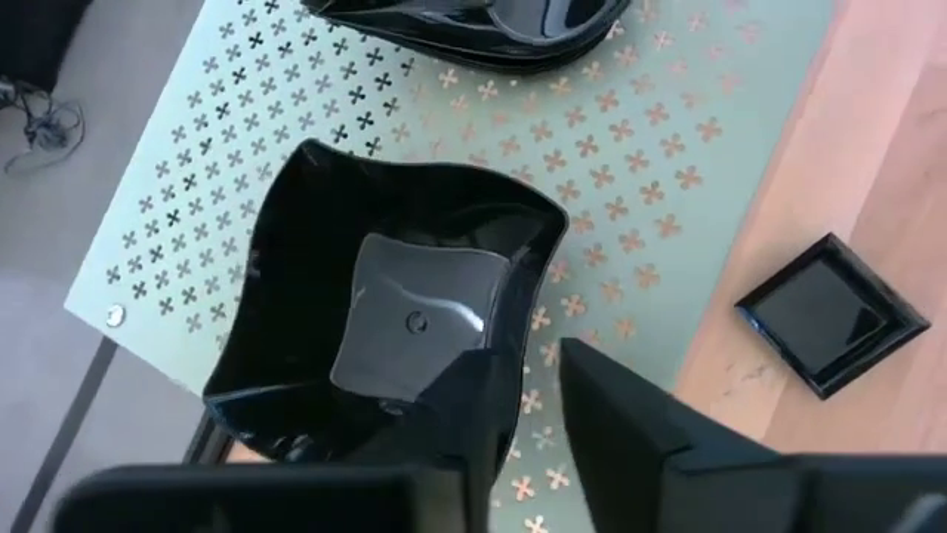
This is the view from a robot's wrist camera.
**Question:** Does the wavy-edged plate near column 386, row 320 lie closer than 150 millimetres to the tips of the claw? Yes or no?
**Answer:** Yes

